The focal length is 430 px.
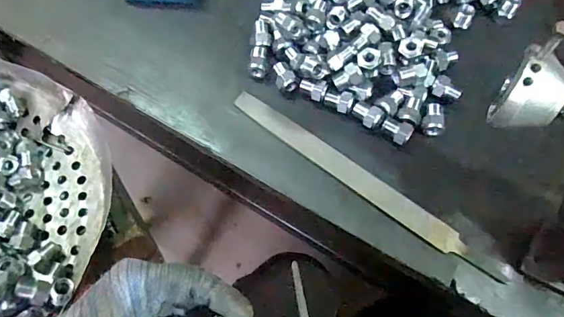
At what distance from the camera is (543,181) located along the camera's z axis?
41.3 cm

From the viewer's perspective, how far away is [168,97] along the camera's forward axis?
0.47 meters

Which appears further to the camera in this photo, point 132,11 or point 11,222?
point 132,11

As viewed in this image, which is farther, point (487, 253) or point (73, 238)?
point (73, 238)

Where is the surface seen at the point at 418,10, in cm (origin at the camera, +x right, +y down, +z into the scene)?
(14.4, -15.7, 46.8)

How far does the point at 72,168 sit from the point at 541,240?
476mm

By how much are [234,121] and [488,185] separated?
0.26 meters

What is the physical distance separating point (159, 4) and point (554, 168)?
0.45 metres

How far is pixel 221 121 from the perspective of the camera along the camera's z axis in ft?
1.47

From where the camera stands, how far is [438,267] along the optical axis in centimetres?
39.2

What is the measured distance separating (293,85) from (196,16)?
175 millimetres

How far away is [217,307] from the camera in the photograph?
0.26 meters

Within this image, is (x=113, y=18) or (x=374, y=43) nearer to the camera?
(x=374, y=43)

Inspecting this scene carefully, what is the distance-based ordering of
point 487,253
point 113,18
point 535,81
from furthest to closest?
point 113,18
point 487,253
point 535,81

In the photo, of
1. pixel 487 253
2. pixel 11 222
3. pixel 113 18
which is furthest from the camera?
pixel 113 18

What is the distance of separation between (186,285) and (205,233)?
75.2cm

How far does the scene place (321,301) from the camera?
22.32 inches

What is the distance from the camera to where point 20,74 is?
19.47 inches

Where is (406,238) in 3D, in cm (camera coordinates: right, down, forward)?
(11.4, 7.4, 40.4)

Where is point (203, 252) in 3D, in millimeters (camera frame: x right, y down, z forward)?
(-180, 214, 978)

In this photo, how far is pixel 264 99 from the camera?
0.46 metres

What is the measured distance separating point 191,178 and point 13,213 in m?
0.56

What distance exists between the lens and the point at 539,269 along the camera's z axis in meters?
0.39
